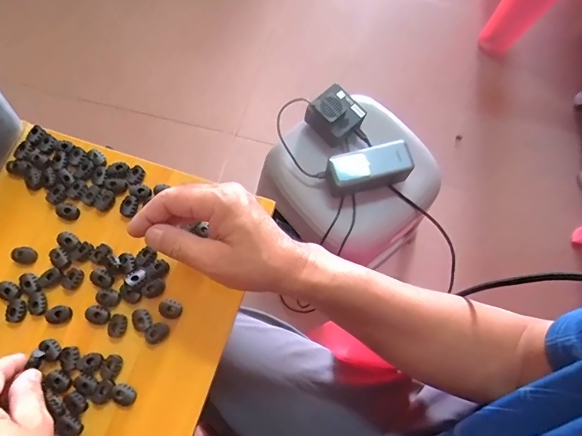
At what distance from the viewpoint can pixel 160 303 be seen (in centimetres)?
39.4

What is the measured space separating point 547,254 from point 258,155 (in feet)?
2.95

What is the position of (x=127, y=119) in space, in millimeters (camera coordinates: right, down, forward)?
(-436, -261, 1049)

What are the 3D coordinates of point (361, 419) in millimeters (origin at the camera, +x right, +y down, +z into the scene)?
(77, 220, 430)

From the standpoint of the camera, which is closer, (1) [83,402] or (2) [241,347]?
(1) [83,402]

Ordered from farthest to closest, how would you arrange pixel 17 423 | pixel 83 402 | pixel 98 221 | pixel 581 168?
pixel 581 168
pixel 98 221
pixel 83 402
pixel 17 423

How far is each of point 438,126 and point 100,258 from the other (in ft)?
2.92

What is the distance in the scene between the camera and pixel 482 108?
3.787 ft

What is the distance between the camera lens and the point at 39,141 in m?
0.44

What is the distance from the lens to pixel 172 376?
1.238ft

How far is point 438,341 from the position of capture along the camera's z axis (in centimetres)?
33.0

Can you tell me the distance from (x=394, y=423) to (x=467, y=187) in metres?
0.84

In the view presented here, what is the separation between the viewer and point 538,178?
104.9cm

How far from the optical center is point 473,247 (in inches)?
47.41

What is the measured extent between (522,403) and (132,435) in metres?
0.33

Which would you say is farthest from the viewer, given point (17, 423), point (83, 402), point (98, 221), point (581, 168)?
point (581, 168)

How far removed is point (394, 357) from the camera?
1.126ft

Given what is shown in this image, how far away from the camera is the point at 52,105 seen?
1.03 m

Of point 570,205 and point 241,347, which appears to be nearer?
point 241,347

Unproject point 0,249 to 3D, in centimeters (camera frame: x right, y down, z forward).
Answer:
(-29.9, 3.2, 40.5)

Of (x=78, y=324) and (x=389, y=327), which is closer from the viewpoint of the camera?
(x=389, y=327)

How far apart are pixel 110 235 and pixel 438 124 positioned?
2.839 feet

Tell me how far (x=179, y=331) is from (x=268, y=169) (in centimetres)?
35.6
